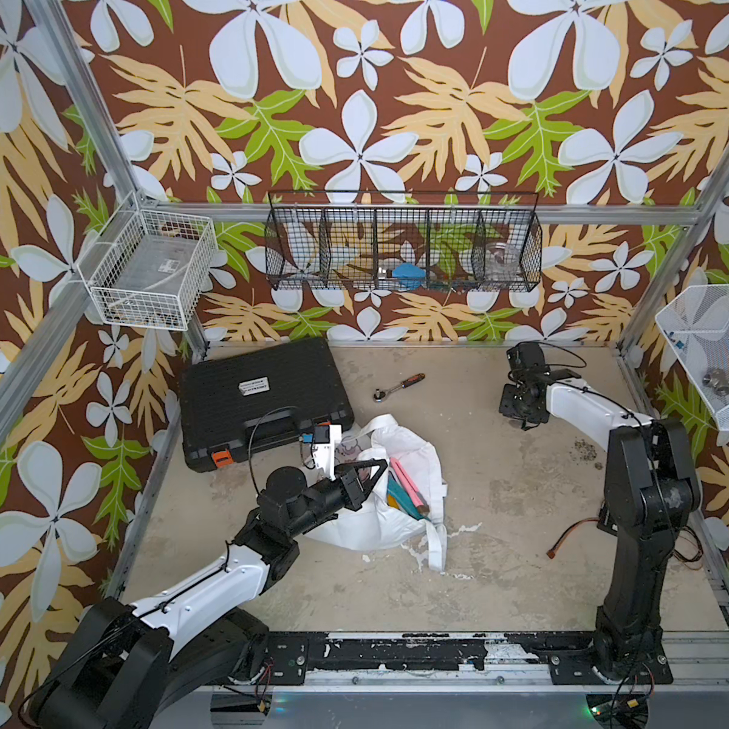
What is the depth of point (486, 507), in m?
0.94
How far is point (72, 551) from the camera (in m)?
0.76
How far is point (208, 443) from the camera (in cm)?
95.1
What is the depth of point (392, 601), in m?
0.82
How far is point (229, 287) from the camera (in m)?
1.13
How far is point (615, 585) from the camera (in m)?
0.65
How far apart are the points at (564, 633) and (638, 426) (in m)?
0.44
